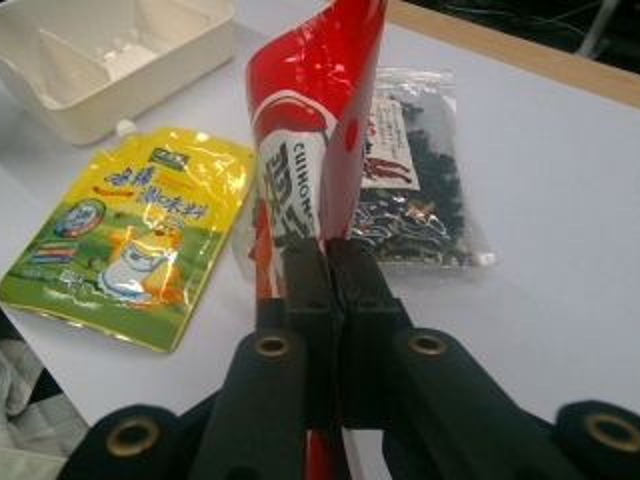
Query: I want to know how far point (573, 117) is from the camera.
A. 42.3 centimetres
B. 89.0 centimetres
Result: A
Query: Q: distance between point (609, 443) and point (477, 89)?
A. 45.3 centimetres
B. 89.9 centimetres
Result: A
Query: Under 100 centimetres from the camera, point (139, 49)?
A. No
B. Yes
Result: B
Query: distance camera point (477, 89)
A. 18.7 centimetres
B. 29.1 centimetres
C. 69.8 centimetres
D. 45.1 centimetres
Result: D
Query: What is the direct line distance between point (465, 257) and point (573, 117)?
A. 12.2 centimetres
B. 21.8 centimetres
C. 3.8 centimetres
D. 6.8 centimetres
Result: B
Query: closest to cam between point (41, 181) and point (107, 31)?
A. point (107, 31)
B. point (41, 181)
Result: B
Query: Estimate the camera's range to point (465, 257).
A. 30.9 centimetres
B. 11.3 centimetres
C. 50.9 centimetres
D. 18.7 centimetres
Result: A
